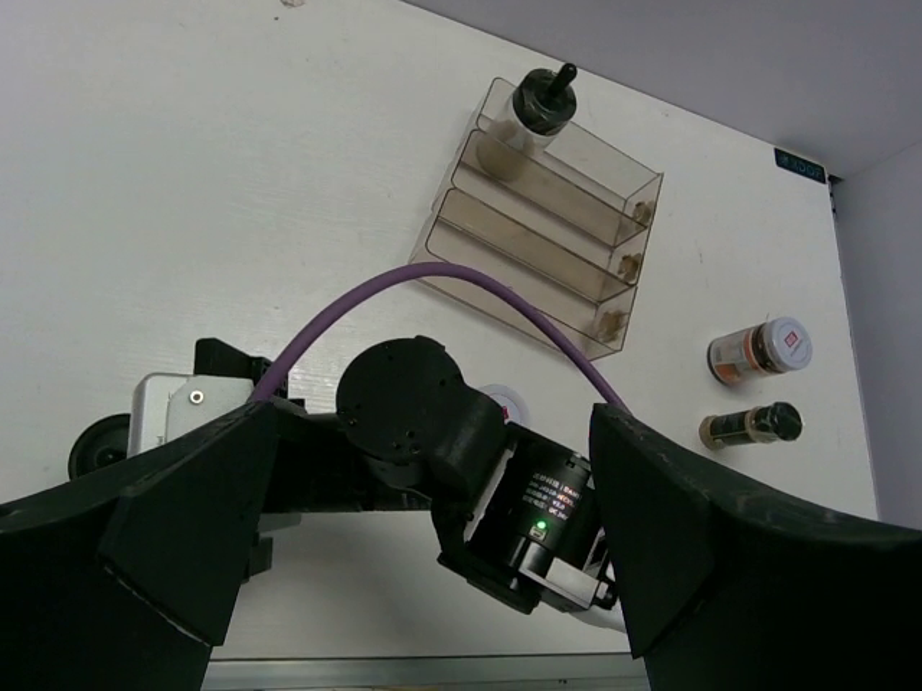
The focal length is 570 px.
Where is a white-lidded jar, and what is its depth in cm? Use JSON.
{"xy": [775, 346], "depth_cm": 61.4}
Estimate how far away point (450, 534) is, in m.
0.29
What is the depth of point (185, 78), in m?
0.54
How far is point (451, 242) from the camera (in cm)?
60.8
